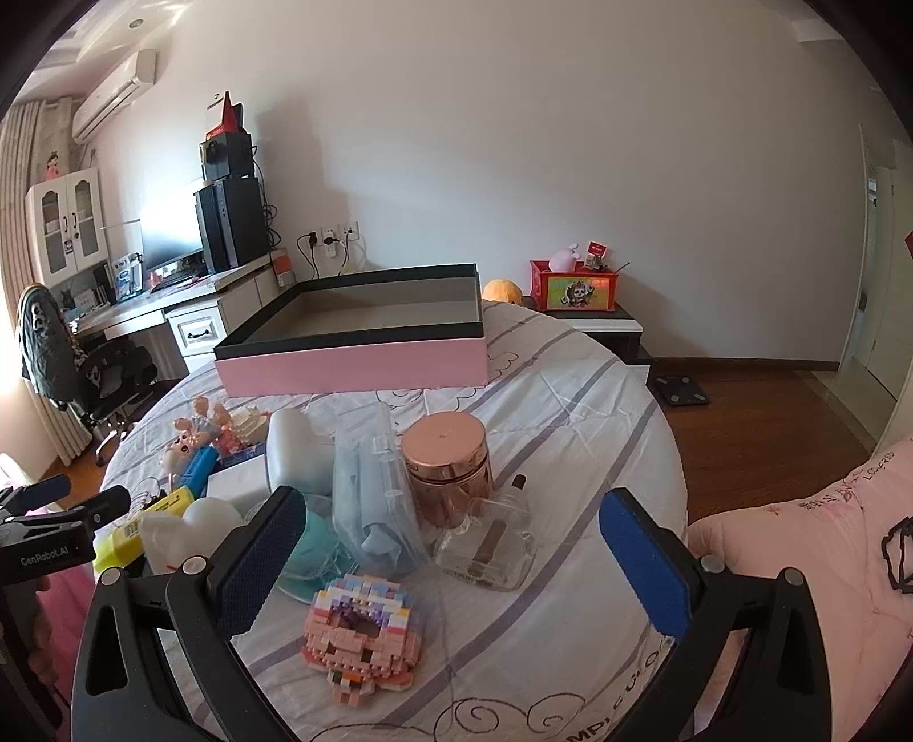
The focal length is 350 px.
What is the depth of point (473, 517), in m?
0.18
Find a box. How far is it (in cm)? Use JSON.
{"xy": [413, 328], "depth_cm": 29.3}
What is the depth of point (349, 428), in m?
0.19
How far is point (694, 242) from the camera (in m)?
1.29
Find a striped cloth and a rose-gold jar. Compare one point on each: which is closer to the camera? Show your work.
Striped cloth: at (553, 658), depth ~ 11.7 cm
Rose-gold jar: at (445, 449), depth ~ 17.5 cm
Depths: 11.7 < 17.5
Closer to the camera: striped cloth
